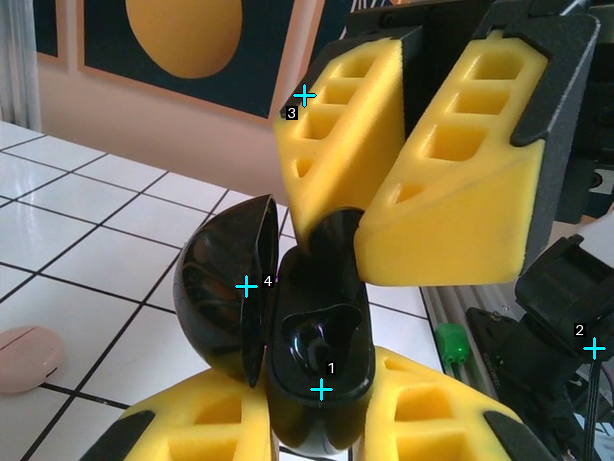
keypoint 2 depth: 31 centimetres
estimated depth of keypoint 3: 11 centimetres
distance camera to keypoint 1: 6 centimetres
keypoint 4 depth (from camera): 6 centimetres
